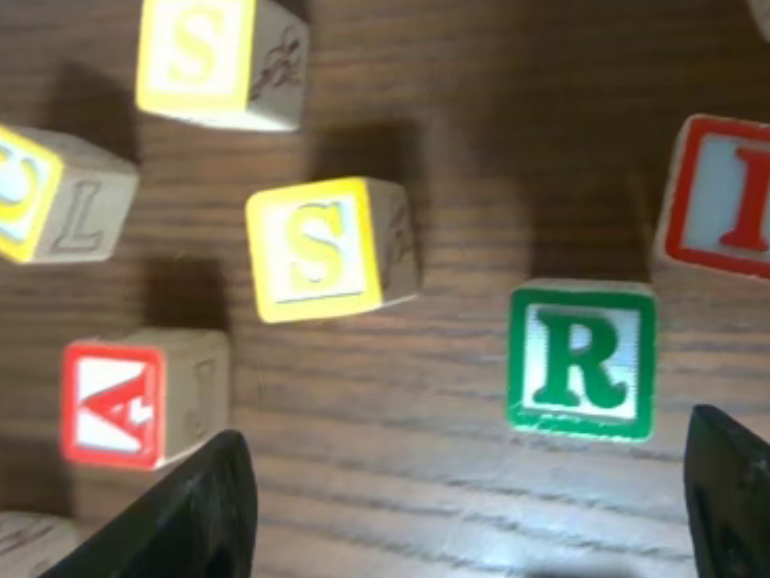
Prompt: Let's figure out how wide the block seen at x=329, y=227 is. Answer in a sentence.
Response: The real-world width of the block seen at x=329, y=227 is close to 3.9cm.

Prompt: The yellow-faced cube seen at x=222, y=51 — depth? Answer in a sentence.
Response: From the viewpoint of this photo, the yellow-faced cube seen at x=222, y=51 is 16.0cm away.

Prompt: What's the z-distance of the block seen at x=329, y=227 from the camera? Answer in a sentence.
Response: The block seen at x=329, y=227 is at a depth of 15.2cm.

